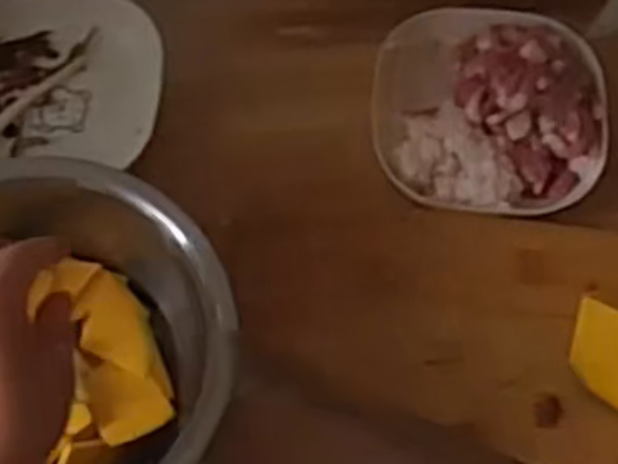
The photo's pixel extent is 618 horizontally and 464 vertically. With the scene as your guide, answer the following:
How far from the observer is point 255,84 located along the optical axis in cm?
68.3

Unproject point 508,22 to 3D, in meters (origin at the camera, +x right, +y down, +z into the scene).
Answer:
(0.130, -0.136, 0.709)

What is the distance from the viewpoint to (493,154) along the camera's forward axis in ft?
2.174

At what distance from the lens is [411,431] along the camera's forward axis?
578 mm

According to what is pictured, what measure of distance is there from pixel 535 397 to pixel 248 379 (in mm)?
168

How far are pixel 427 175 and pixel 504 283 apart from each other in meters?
0.082

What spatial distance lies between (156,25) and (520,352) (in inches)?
12.16

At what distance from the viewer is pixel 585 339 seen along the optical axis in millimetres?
596

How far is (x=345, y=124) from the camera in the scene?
665 mm

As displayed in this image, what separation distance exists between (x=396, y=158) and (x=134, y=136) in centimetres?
16.3

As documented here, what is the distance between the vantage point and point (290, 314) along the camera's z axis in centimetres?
60.4

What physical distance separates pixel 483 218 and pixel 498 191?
0.061 ft

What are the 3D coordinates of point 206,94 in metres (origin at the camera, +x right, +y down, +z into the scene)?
(-0.064, -0.086, 0.679)

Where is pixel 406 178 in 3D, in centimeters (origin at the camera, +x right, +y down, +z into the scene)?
(5.9, -3.2, 65.4)

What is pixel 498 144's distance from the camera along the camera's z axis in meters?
0.664

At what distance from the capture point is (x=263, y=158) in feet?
2.163

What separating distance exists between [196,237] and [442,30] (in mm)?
244

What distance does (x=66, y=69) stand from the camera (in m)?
0.707
